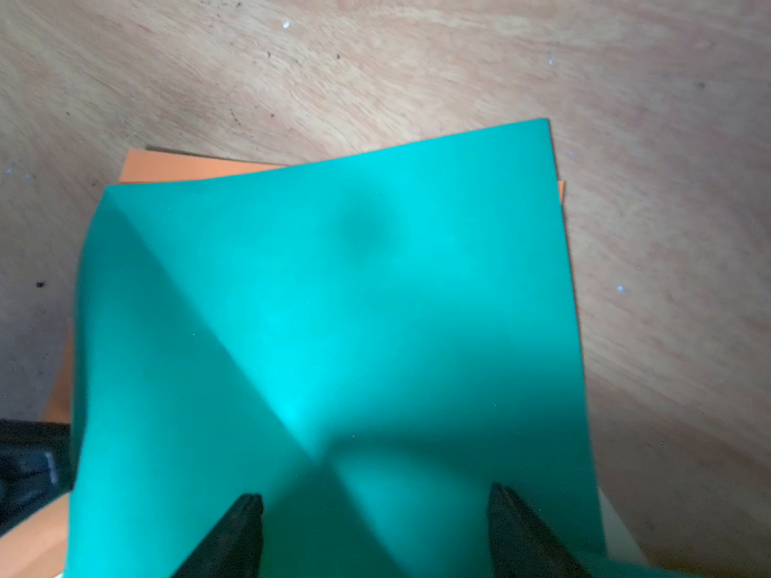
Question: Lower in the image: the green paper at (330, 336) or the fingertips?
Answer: The fingertips are lower in the image.

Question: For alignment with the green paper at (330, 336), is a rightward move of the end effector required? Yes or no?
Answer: No

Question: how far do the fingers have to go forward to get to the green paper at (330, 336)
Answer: About 3.9 centimetres, forward only.

